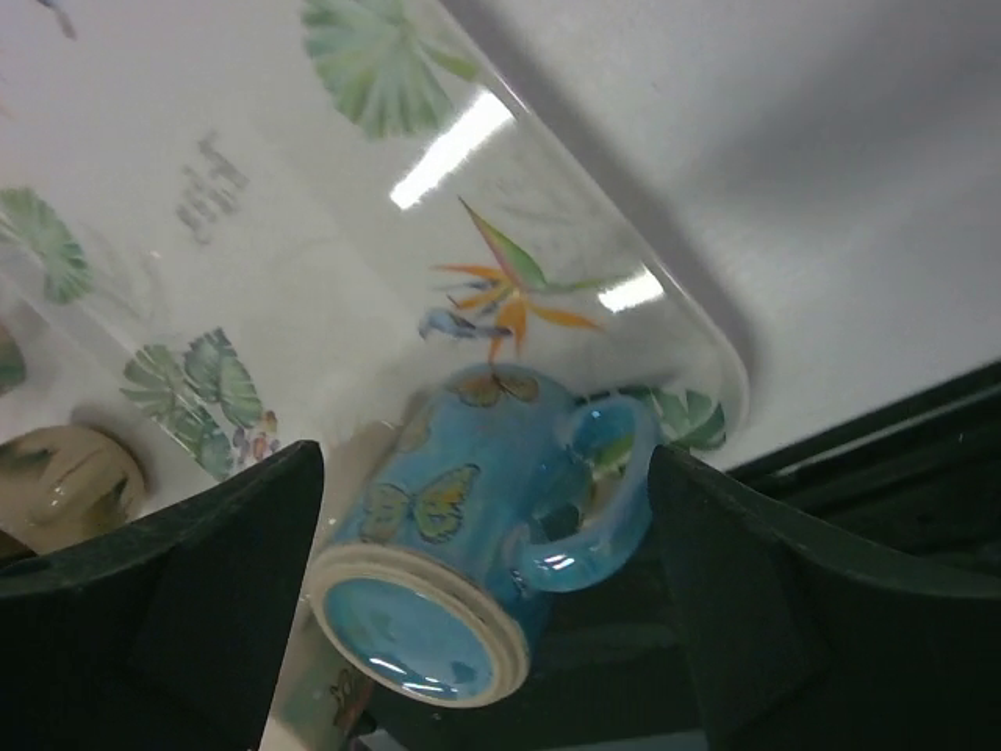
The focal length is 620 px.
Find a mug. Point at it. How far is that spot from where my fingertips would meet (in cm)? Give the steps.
Where the fingertips would meet: pixel (485, 451), depth ≈ 14.9 cm
Mug: pixel (432, 579), depth ≈ 19.1 cm
Forward = object depth - fingertip depth = 19.1 - 14.9 = 4.2 cm
Right of the fingertips ≈ -1.7 cm
Down from the fingertips ≈ 4.5 cm
Total distance = √(forward² + right² + down²) = √(4.2² + (-1.7)² + 4.5²) = 6.4 cm
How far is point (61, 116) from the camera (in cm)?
29.7
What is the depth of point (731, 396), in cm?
24.6
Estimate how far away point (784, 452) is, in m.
0.26
